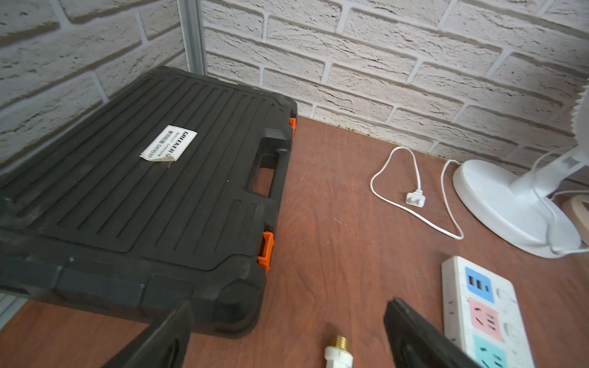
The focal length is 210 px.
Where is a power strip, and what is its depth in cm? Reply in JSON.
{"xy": [483, 322], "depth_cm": 23.8}
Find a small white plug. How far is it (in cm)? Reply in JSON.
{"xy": [416, 198], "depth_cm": 37.1}
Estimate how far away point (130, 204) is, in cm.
19.9
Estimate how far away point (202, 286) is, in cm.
17.0
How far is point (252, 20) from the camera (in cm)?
42.6
